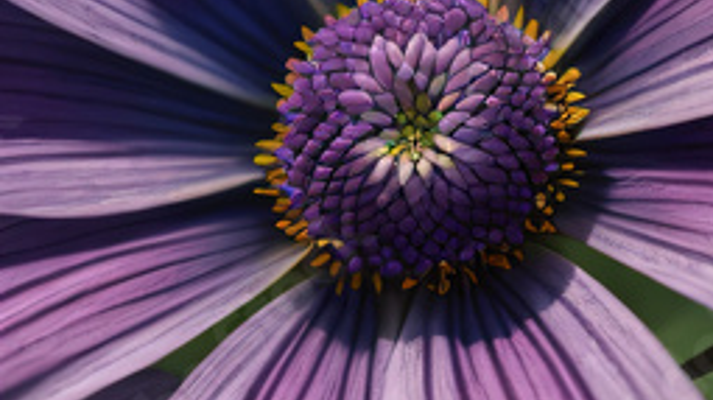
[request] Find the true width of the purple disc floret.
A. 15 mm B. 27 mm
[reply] A. 15 mm
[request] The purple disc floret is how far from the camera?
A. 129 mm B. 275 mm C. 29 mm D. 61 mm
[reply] A. 129 mm
